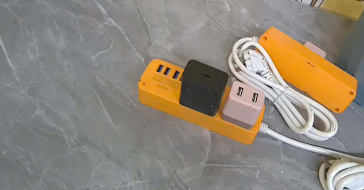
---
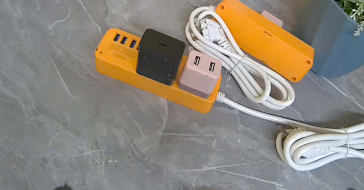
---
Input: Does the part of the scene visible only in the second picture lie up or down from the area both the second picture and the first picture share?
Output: down
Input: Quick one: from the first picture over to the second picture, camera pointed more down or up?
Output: down
